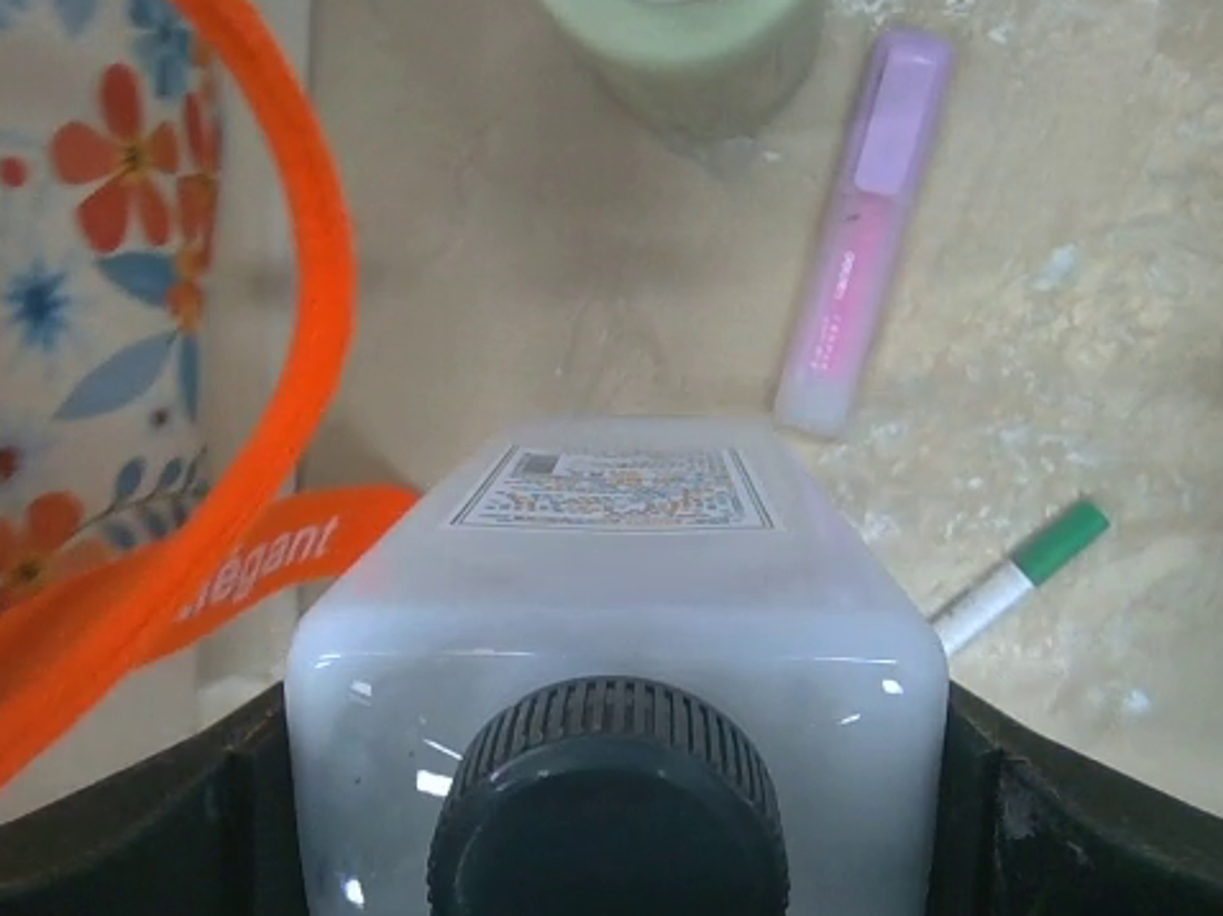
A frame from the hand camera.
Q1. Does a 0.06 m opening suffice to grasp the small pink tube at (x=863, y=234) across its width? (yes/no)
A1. Yes.

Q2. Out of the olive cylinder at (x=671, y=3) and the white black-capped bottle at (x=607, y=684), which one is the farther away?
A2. olive cylinder

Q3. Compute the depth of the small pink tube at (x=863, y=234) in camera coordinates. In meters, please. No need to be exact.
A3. 0.30

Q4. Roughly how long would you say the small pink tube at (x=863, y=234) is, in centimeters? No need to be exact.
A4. 12

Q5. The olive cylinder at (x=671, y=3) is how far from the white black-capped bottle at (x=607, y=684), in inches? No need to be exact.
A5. 6

